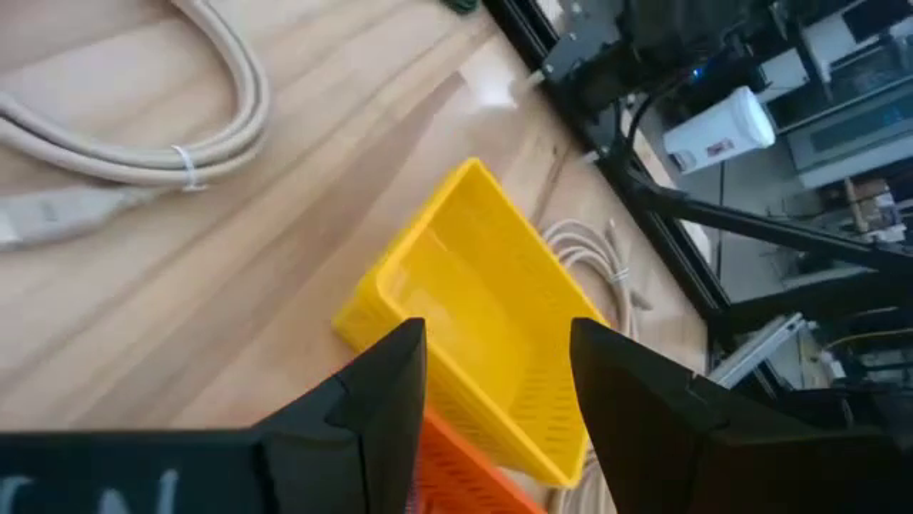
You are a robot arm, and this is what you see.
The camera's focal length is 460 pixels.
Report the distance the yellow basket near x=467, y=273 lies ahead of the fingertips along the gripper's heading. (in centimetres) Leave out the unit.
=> 19.6
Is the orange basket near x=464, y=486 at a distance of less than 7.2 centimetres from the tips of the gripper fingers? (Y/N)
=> N
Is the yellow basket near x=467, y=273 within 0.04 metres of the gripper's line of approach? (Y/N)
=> N
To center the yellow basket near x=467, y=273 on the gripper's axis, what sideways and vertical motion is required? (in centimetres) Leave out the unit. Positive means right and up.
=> -0.6, -5.9
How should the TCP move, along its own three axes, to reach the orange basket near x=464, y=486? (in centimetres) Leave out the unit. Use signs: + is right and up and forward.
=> -0.9, -11.6, 6.9
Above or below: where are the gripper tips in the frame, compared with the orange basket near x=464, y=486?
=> above
